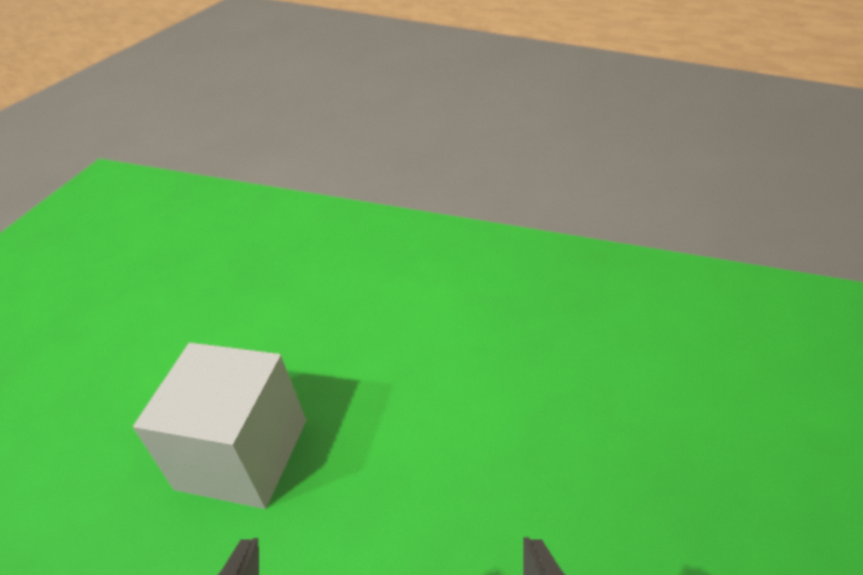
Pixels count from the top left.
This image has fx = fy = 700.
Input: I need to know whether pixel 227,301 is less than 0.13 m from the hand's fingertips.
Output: No.
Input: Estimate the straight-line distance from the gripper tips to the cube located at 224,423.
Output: 3.9 in.
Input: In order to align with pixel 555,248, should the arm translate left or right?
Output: Right.
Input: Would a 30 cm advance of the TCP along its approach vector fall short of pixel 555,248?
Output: No.
